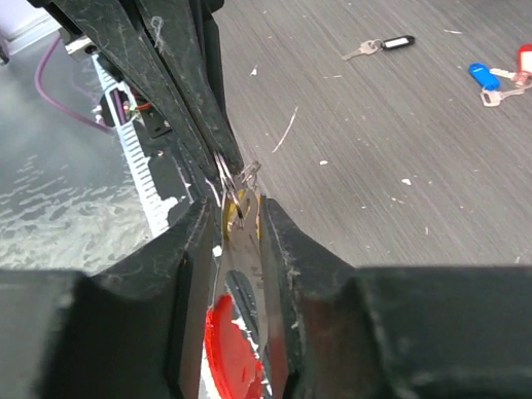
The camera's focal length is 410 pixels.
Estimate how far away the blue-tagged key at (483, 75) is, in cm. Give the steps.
Physical size: about 4.6 cm
Endpoints: (471, 64), (496, 88)
Size in pixels = sqrt((496 - 471)^2 + (88 - 64)^2) = 35 px
Depth = focal length * physical size / size in pixels = 410 * 4.6 / 35 = 53.9 cm
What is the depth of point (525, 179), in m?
0.47
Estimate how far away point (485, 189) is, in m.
0.48
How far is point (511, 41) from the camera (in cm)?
54.3
